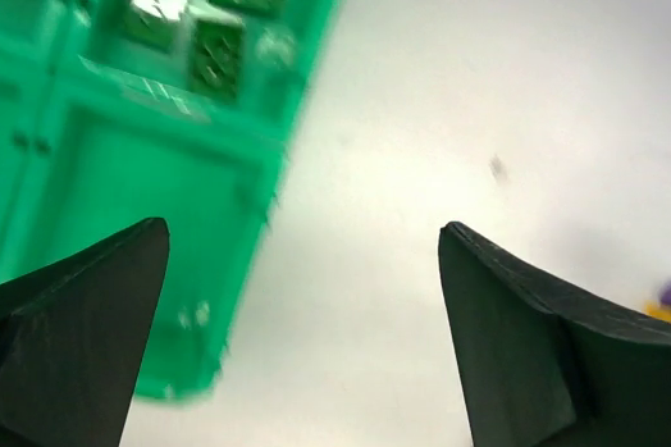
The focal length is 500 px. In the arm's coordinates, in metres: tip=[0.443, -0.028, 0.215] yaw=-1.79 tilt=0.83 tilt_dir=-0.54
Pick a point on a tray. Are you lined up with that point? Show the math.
Tray: pixel (158, 192)
Spot straight below the gripper: (216, 170)
Offset right in the image ≈ -0.037 m
Offset up in the image ≈ -0.013 m
Image right, in the arm's axes = (cos(yaw), sin(yaw)) = (cos(-1.79), sin(-1.79)) = (-0.217, -0.976)
Image up, in the arm's axes = (-sin(yaw), cos(yaw)) = (0.976, -0.217)
Move = offset right × image right + offset up × image up = -0.037 × (-0.217, -0.976) + (-0.013) × (0.976, -0.217) = (-0.005, 0.039) m
Target = tip + move = (0.443, -0.028) + (-0.005, 0.039) = (0.438, 0.011) m
Length of the move = √((-0.005)² + 0.039²) = 0.039 m
Lined up (within 0.02 m)? 0.039 ≥ 0.02, so no
